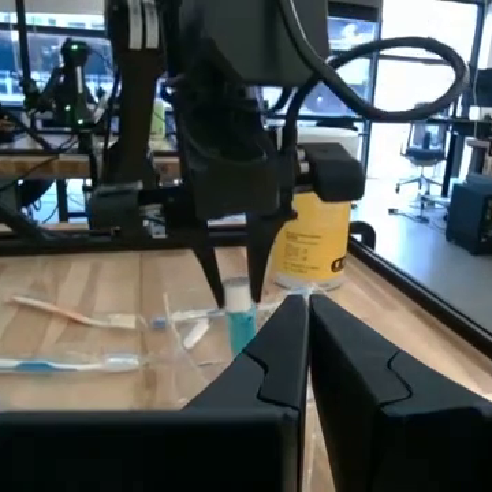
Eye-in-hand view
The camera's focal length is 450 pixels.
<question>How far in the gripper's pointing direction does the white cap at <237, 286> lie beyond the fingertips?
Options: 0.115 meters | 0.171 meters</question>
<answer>0.171 meters</answer>
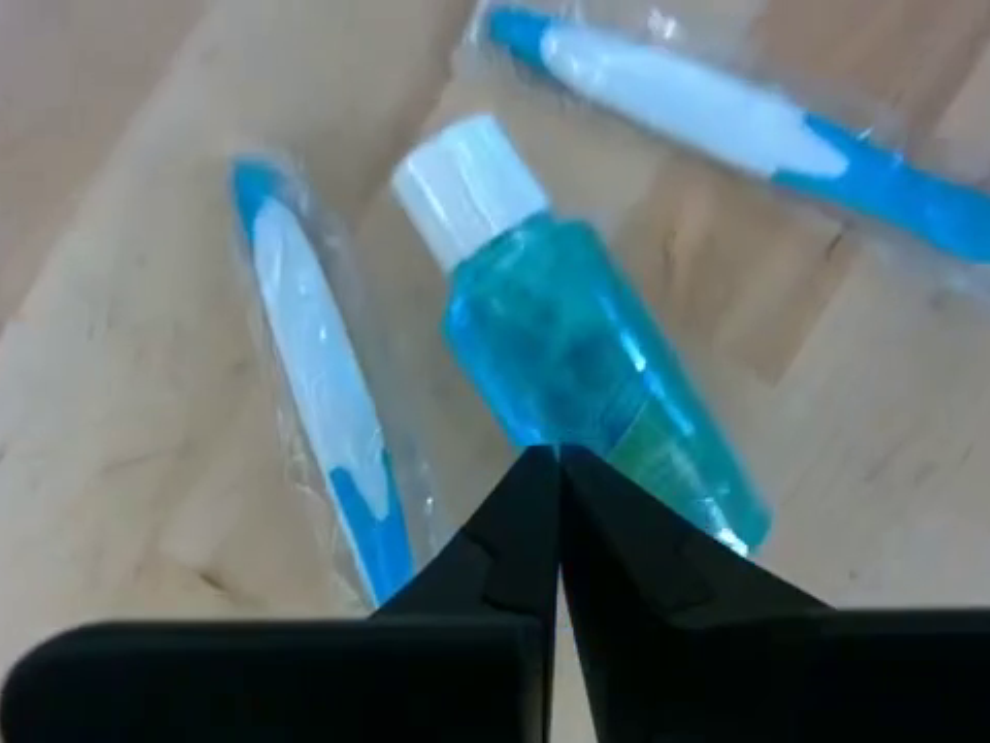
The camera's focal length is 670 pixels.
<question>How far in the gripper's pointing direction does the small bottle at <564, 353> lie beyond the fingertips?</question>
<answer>0.009 meters</answer>
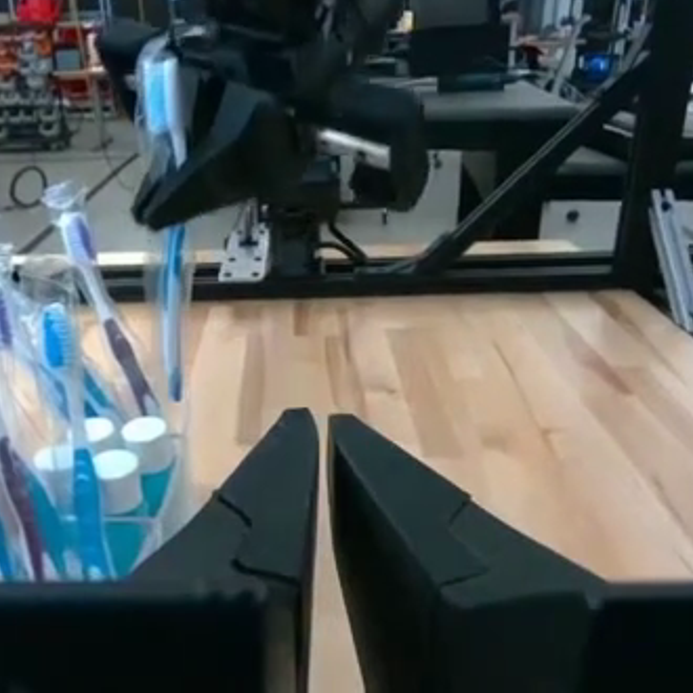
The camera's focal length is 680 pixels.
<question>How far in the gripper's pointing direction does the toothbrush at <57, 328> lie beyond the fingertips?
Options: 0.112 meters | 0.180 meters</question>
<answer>0.180 meters</answer>
